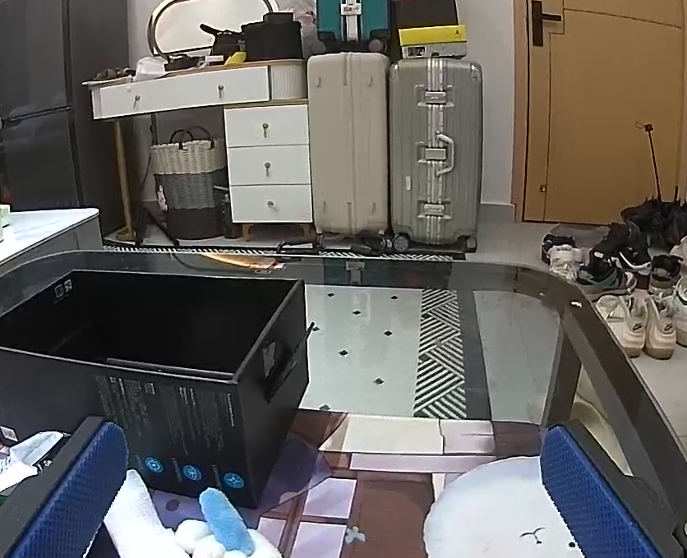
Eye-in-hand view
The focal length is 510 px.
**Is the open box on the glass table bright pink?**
No, the open box on the glass table is black.

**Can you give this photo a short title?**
Glass table in a room with suitcases and shoes

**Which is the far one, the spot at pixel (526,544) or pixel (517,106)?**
pixel (517,106)

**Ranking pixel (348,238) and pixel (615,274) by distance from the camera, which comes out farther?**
pixel (348,238)

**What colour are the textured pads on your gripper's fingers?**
Blue

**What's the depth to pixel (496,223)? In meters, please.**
about 2.26 meters

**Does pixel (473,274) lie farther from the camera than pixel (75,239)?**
no

